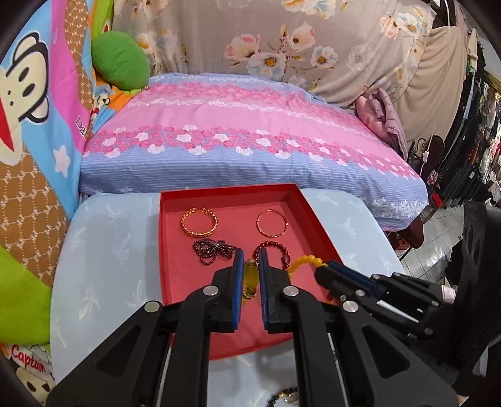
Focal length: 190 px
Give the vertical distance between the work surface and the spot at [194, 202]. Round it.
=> 2 centimeters
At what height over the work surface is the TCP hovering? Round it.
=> 14 centimeters
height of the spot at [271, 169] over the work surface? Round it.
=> 2 centimeters
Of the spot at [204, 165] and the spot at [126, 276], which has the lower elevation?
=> The spot at [126, 276]
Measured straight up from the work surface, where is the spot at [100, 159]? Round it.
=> 4 centimeters
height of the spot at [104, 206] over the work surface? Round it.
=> 0 centimeters
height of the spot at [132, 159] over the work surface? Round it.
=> 4 centimeters
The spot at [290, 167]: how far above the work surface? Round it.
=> 3 centimeters
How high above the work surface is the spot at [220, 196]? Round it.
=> 3 centimeters
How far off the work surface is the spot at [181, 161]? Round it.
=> 3 centimeters
